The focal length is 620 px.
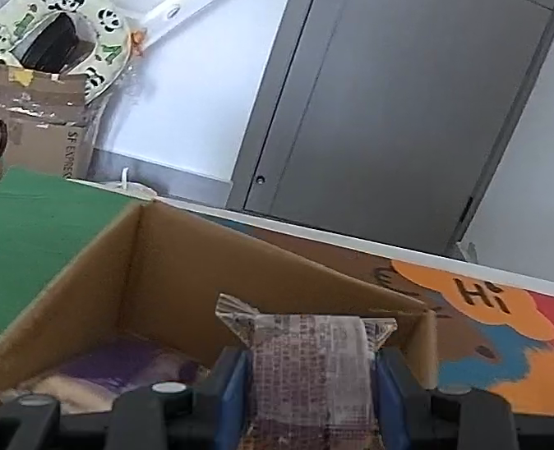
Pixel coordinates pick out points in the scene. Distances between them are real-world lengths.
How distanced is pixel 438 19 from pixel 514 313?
4.757ft

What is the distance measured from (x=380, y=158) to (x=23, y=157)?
1.098 m

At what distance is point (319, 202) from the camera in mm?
2019

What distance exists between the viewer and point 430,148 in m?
1.949

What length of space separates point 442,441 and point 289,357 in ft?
0.163

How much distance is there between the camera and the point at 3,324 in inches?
12.33

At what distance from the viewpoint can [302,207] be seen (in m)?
2.025

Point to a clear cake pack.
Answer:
[311,392]

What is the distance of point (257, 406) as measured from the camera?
0.131m

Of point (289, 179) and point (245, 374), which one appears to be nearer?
point (245, 374)

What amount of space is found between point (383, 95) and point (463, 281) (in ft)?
4.622

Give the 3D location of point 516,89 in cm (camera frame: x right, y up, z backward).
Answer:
(78.0, 44.6, -186.1)

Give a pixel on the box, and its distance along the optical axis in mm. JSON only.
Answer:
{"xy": [90, 293], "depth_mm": 246}

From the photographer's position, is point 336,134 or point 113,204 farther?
point 336,134

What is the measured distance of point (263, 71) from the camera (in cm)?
178.8

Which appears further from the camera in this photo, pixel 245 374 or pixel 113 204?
pixel 113 204

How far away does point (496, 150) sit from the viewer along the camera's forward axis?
76.46 inches

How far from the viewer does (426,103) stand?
1.876 m

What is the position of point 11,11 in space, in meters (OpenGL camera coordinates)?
(-0.649, 0.512, -1.318)
